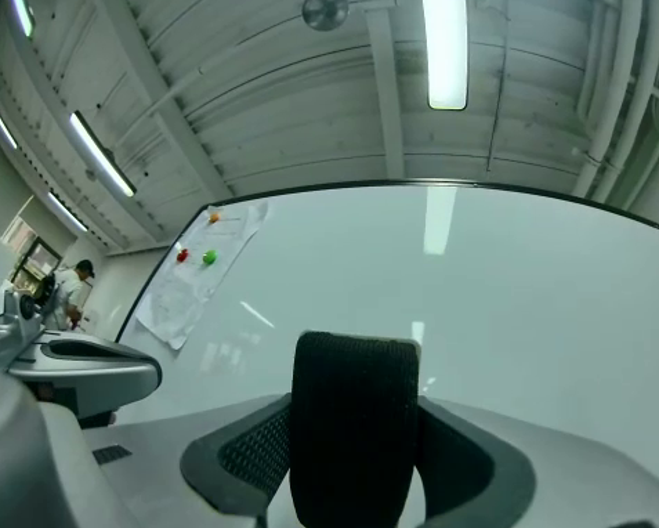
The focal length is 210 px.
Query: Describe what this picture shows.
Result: A wide-angle view from a robot's gripper shows a large glossy whiteboard with paper held up by colourful magnets or pins, under a white industrial ceiling with lit strip lights, while a person in a dark cap stands at the far left.
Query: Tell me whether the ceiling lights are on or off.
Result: The ceiling lights are on.
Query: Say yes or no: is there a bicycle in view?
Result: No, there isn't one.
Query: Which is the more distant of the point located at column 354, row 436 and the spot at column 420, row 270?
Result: the spot at column 420, row 270
